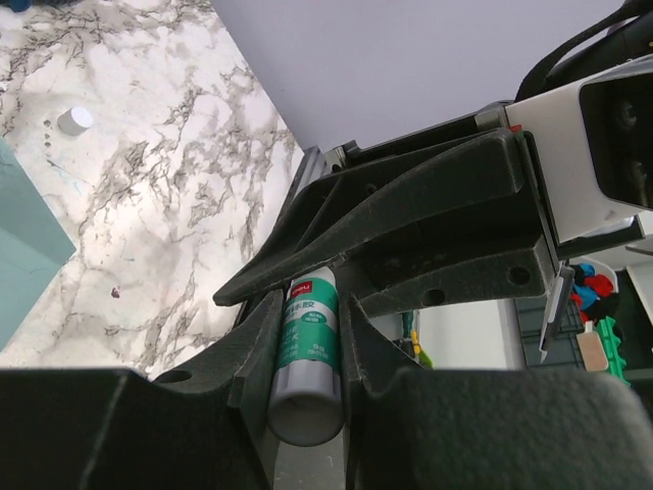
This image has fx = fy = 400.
Question: Give the depth of the green-labelled glue stick seen at <307, 351> relative to the camera. (in inches) A rough figure will do.
Answer: Maybe 4 inches.

Question: Which has more distance from the camera: the marble table seen at <184, 193> or the spot at <337, 365>?
Answer: The more distant is the marble table seen at <184, 193>.

Question: depth of the spot at <481, 360>
(in inches) A rough figure will do.
Answer: Roughly 100 inches from the viewpoint.

Question: I'm trying to figure out how much farther back the spot at <95, 356> is than the spot at <474, 178>. Any idea in inches? A rough figure will do.
Answer: by 8 inches

Question: does the spot at <249, 373> sit further than 2 inches away from the lens
(Y/N)
Answer: Y.

Question: Say the depth of the spot at <357, 27>. (in inches) A rough figure will do.
Answer: Approximately 24 inches.

Question: How far back from the lens is the spot at <381, 221> in inches? A rough figure will do.
Answer: Maybe 6 inches.

